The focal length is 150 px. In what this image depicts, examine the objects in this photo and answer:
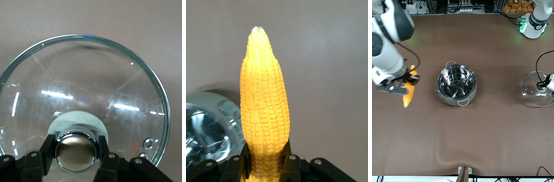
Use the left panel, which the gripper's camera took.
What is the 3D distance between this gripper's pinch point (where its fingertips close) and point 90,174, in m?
0.124

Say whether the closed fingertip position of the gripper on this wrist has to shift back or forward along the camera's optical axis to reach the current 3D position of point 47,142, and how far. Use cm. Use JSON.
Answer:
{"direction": "back", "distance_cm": 2.6}

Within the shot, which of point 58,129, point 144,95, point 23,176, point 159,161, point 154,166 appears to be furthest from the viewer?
point 144,95

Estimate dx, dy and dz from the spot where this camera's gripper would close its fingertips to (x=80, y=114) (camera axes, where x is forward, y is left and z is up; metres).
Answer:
(0.004, -0.004, 0.038)

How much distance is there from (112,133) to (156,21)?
0.189 metres

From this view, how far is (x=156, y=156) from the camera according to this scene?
203 millimetres

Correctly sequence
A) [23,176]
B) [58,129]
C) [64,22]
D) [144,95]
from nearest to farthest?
[23,176], [58,129], [64,22], [144,95]

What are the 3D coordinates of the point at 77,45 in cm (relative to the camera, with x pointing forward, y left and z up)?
(22.7, 2.0, 7.0)

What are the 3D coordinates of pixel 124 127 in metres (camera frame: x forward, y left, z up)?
(0.252, -0.057, -0.063)

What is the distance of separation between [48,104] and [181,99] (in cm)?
22.2

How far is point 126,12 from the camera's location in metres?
0.218

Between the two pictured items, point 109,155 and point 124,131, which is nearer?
point 109,155

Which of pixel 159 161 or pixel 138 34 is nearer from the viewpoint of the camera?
pixel 159 161

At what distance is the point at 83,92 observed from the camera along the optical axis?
241 millimetres

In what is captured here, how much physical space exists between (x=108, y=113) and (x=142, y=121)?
60 mm

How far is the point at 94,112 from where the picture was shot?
9.70 inches

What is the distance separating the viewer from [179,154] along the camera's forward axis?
27.1cm

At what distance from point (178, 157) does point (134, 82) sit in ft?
0.547

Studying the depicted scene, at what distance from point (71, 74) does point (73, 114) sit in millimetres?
86

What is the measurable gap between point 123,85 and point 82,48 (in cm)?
8.8

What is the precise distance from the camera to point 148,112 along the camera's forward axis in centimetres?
24.7

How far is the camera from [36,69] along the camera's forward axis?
0.757 feet

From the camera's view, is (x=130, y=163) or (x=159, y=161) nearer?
(x=130, y=163)

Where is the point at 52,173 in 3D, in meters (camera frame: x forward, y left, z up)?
(0.244, 0.066, -0.140)

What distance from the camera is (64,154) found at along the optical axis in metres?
0.138

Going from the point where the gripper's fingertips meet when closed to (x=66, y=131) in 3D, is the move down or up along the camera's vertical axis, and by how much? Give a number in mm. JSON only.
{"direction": "up", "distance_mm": 24}

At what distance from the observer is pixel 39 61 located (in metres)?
0.228
